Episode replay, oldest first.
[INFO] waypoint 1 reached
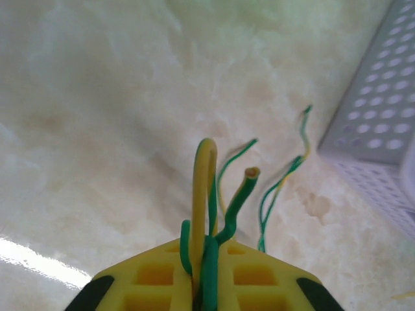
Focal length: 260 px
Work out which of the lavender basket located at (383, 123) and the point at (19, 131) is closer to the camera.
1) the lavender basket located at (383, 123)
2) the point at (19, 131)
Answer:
2)
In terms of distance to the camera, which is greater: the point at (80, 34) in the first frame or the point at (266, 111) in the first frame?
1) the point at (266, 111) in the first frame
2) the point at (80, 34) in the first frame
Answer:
1)
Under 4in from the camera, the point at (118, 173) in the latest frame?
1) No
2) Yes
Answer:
1)
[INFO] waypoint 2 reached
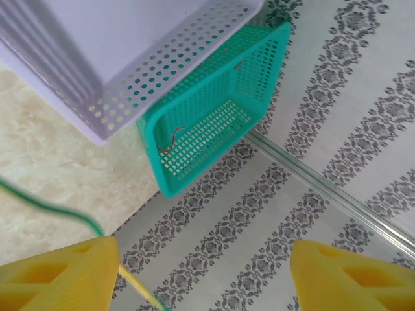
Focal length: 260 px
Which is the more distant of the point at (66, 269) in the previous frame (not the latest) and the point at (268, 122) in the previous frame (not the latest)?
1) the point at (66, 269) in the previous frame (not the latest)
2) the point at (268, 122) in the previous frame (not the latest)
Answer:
2)
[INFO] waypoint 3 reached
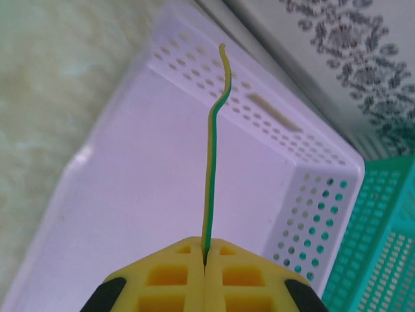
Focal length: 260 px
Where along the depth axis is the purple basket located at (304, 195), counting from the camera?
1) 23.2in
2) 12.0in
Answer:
2)
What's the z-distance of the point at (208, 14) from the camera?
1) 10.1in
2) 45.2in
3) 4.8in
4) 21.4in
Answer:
1)
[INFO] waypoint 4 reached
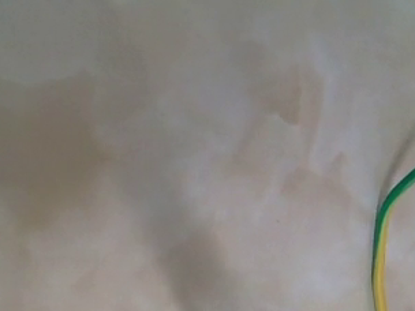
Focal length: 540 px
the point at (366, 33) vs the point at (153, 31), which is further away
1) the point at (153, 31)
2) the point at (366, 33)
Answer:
2)
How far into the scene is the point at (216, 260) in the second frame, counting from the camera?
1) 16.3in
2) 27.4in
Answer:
2)
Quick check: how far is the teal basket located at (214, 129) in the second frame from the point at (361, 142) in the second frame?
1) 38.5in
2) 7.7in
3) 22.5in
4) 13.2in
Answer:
4)
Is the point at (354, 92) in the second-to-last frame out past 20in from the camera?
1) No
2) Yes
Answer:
1)
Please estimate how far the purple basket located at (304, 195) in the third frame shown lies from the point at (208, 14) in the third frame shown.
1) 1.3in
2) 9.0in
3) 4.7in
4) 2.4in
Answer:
2)
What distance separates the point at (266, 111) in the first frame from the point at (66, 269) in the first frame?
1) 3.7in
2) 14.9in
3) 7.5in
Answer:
3)
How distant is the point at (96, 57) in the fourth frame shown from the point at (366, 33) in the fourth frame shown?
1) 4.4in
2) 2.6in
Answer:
2)
